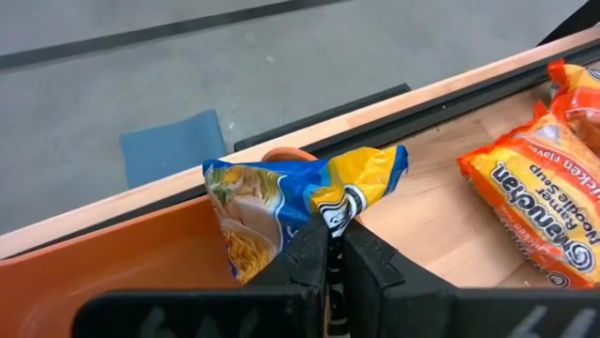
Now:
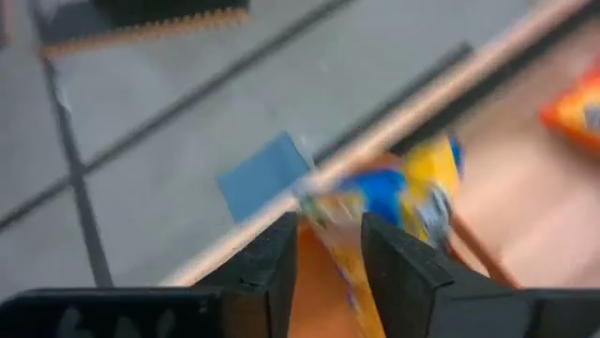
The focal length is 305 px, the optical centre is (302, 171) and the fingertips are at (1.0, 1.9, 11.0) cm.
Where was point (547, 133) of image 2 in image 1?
[461, 179]
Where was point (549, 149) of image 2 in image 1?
[460, 193]
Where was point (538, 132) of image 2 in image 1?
[453, 176]
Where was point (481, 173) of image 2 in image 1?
[394, 199]
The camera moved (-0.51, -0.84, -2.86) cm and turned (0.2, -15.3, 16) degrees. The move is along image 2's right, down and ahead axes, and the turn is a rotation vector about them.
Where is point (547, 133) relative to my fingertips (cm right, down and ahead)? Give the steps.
Match in image 1: (461, 179)
Lens distortion: small, but the parallax is too slight for a reliable depth
Depth by eye ≈ 24.1 cm
Right of the camera ≈ 19.7 cm
Down from the camera ≈ -3.0 cm
Offset = (right, down, depth) − fingertips = (19.7, -3.0, 24.1) − (1.0, 1.9, 11.0) = (18.7, -4.9, 13.1) cm
Between the fingers? no
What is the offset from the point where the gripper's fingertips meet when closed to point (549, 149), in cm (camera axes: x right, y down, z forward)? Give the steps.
Match in image 1: (460, 193)
Lens distortion: small, but the parallax is too slight for a reliable depth
Depth by eye ≈ 23.6 cm
Right of the camera ≈ 19.4 cm
Down from the camera ≈ -1.7 cm
Offset = (right, down, depth) − fingertips = (19.4, -1.7, 23.6) − (1.0, 1.9, 11.0) = (18.4, -3.6, 12.6) cm
Between the fingers? no
